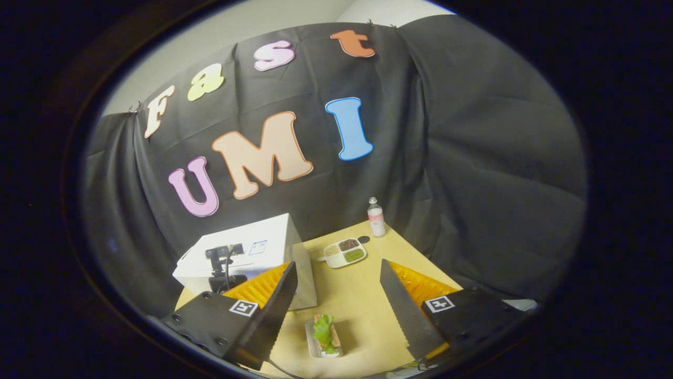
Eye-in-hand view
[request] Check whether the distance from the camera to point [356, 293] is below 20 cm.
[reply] No.
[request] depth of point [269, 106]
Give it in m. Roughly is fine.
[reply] Estimated at 0.55 m.
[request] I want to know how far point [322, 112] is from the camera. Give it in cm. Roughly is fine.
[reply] It's about 61 cm away.
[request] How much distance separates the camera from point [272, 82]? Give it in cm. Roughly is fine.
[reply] Its depth is about 52 cm.
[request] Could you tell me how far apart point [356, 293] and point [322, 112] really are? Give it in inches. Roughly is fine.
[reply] Roughly 29 in in a straight line.
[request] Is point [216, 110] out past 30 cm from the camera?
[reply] Yes.
